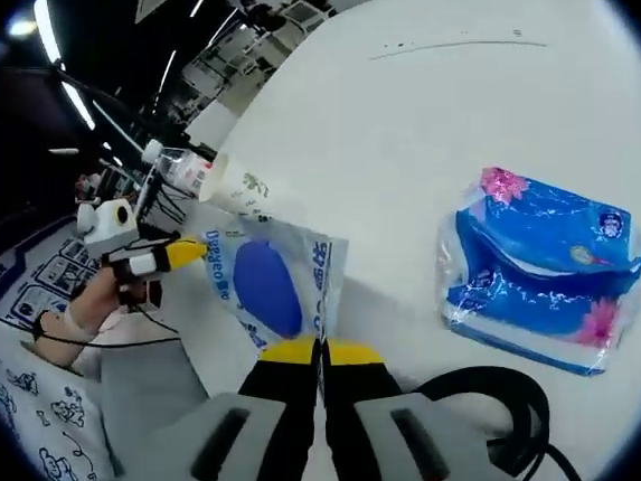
From the camera's viewpoint, the closer of point (220, 359) and the packet @ (267, 289) is the packet @ (267, 289).
From the lens, the table @ (421, 131) is about 19.0 cm away.
The estimated depth of point (354, 307) from the camera is 17.2 cm.
The z-distance from the camera to point (302, 180) is 27.4 cm.
